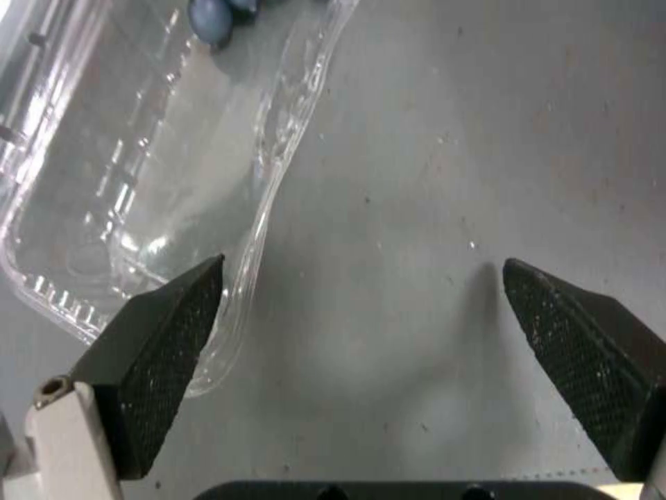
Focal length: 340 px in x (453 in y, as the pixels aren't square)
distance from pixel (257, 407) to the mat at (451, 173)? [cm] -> ~10.5 centimeters
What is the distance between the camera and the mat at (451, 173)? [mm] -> It's about 140 millimeters away.
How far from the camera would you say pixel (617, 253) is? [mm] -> I'd estimate 125 millimeters.
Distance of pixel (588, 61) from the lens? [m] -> Close to 0.142 meters.
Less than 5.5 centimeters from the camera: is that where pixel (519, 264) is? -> No
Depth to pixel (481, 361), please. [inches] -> That's 4.9 inches.
